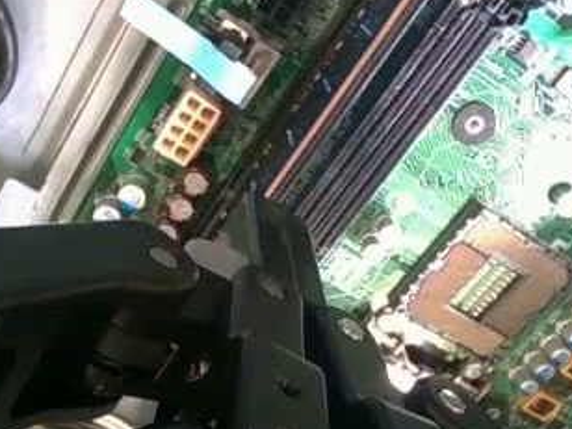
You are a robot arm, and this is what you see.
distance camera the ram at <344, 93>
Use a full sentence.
From the lens, the ram at <344, 93> is about 164 millimetres away.
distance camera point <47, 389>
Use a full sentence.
From the lens, point <47, 389> is about 99 millimetres away.
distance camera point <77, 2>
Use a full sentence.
From the lens, point <77, 2> is about 200 millimetres away.
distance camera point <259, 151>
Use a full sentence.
From the lens, point <259, 151> is about 196 millimetres away.
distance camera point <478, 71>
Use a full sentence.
From the lens, point <478, 71> is about 200 millimetres away.
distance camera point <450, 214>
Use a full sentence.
From the lens, point <450, 214> is about 219 millimetres away.
